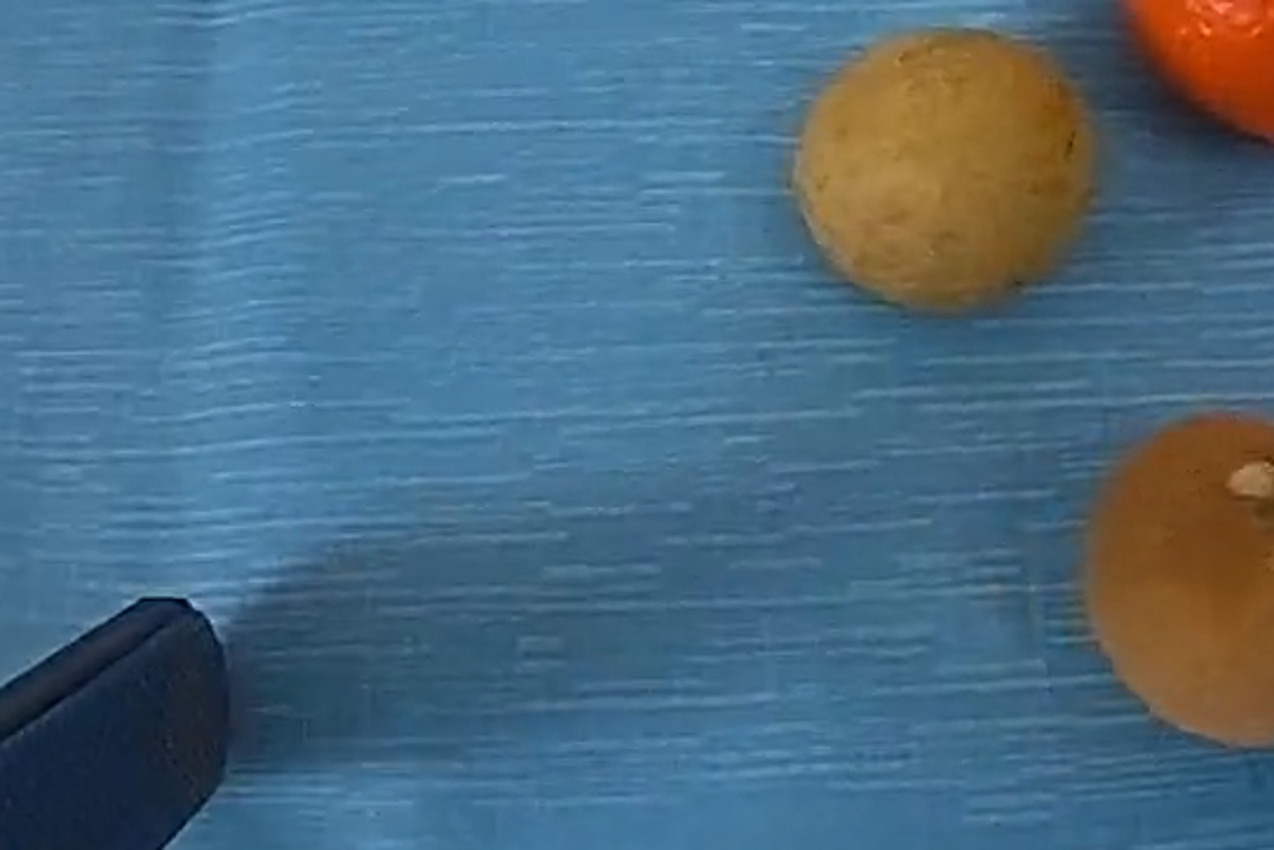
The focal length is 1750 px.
Which appears later when sweeping across the photo from right to left, the brown round fruit at x=1239, y=581 or the yellowish round fruit at x=946, y=170?
=> the yellowish round fruit
Which direction should the yellowish round fruit at x=946, y=170 be nudged, right or left, to bring it sideways toward the brown round fruit at x=1239, y=581 in the picture?
=> right
